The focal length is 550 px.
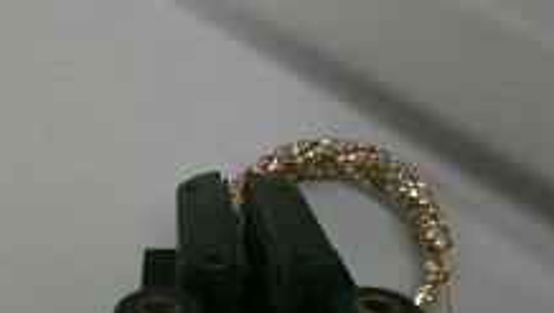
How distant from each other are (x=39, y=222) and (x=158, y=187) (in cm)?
2.9

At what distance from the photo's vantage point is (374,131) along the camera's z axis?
12.8 cm

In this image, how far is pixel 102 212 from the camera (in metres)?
0.12

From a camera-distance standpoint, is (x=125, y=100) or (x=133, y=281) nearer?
(x=133, y=281)

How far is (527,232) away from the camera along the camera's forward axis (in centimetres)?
11.7

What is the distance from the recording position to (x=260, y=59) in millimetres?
139

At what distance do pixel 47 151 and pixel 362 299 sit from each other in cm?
8.8

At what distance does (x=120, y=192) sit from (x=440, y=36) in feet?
0.28

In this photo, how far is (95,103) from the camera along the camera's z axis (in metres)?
0.13

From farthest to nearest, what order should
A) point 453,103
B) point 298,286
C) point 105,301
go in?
point 453,103 > point 105,301 > point 298,286

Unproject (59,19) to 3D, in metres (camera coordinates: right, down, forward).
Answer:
(-0.060, -0.038, 0.147)

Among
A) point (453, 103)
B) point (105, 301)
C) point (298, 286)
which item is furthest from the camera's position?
point (453, 103)

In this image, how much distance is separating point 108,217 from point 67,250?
0.01 metres

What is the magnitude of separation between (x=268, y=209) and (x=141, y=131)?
53 millimetres

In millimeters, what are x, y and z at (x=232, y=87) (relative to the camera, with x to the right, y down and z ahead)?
(-11, -17, 135)

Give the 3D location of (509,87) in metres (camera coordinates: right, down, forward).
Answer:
(0.050, -0.015, 0.133)

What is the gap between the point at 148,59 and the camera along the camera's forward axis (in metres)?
0.14

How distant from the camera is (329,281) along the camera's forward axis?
0.08 metres

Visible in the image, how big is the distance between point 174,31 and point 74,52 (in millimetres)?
27

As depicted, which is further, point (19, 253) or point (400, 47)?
point (400, 47)

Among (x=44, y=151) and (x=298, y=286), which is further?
(x=44, y=151)

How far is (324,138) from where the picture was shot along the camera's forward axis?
12.7 centimetres

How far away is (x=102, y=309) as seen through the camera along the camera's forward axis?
4.29 inches
